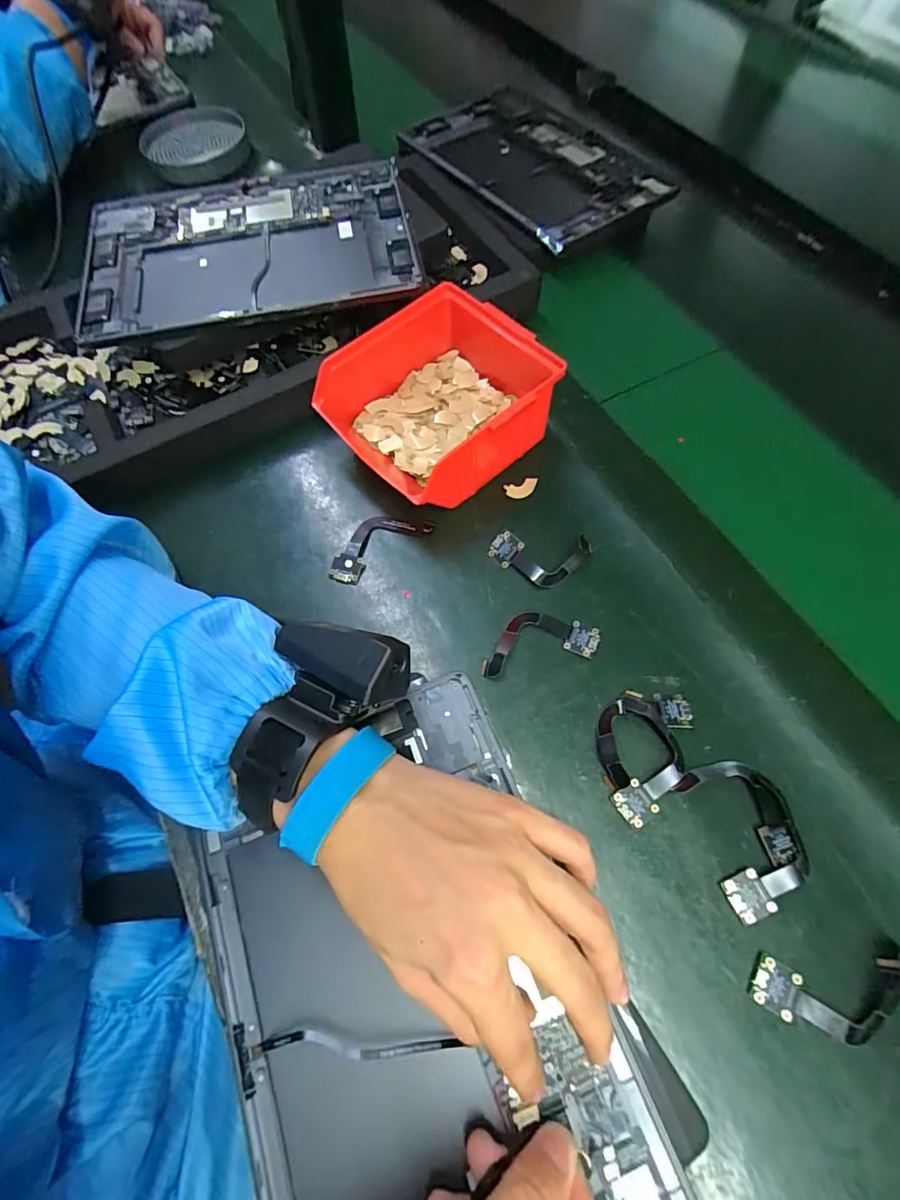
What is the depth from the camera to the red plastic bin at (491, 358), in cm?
34.7
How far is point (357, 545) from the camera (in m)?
0.340
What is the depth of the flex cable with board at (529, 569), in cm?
32.6
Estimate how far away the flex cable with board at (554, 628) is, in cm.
30.9
